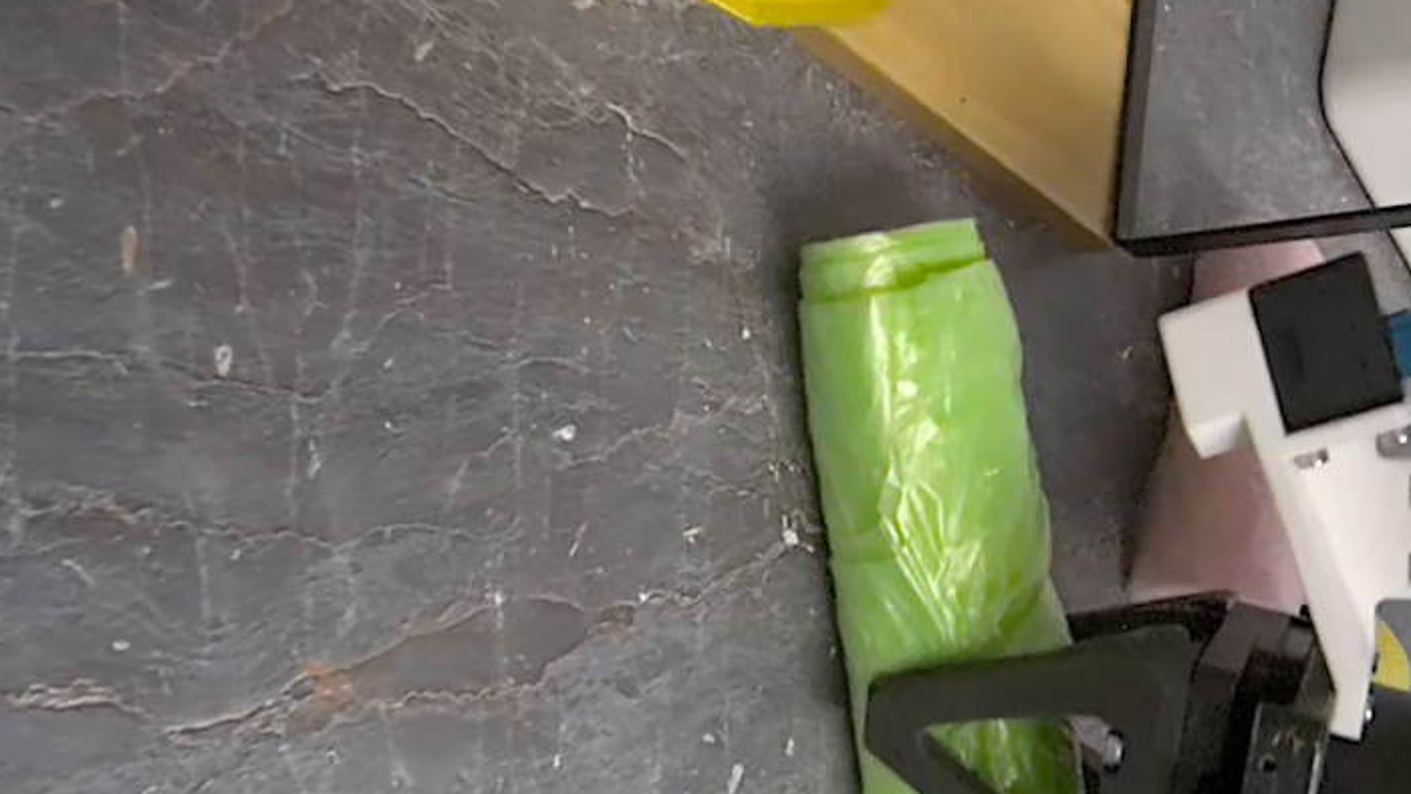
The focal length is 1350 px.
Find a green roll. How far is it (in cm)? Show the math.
Pixel: (930, 480)
Opposite edges: (828, 551), (1048, 519)
Apparent size = √((1048 − 828)² + (551 − 519)²) = 222 px
Real size ≈ 5.5 cm
Depth = focal length × real size ÷ apparent size = 1350 × 5.5 ÷ 222 = 33.4 cm
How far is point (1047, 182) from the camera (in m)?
0.405
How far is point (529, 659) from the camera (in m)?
0.268
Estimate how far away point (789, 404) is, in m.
0.327
